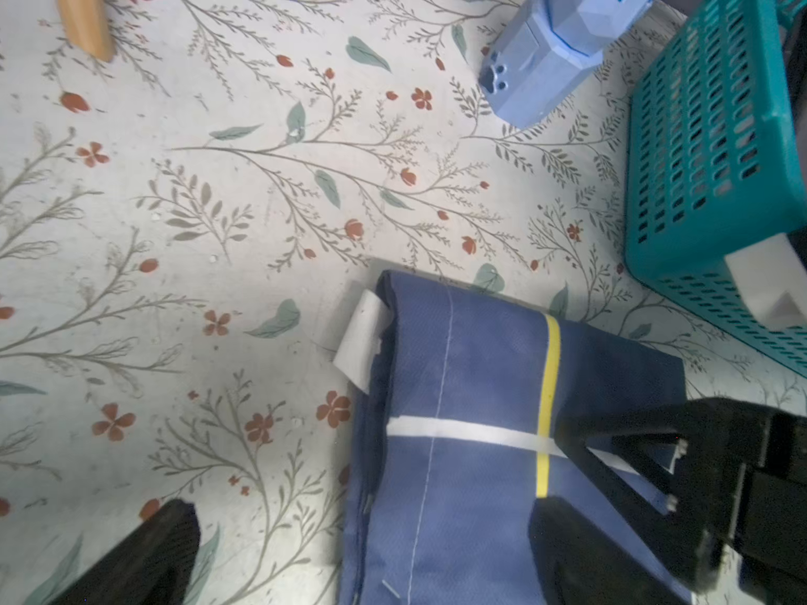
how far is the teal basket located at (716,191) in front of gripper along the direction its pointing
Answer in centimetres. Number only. 15.4
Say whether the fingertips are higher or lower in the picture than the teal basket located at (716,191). lower
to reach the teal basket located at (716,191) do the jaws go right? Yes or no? yes
